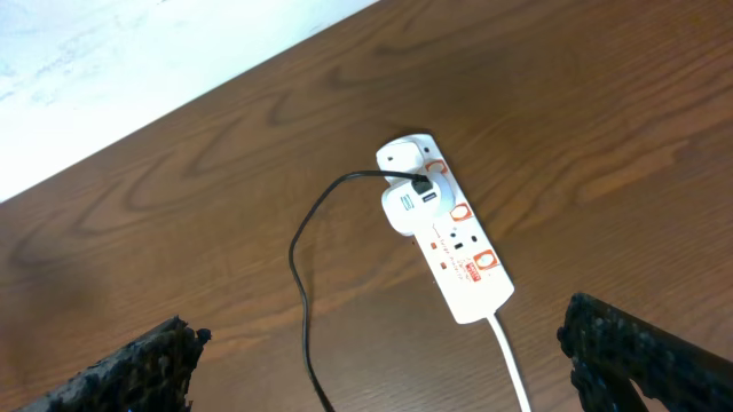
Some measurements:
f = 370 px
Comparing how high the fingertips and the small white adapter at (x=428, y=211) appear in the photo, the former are lower.
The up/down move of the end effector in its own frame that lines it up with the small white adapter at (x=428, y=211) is 8.6 cm down.
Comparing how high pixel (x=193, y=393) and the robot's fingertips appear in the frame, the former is lower.
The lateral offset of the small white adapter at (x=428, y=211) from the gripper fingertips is 6.2 cm right.
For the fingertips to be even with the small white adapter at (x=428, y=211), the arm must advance 25.7 cm.
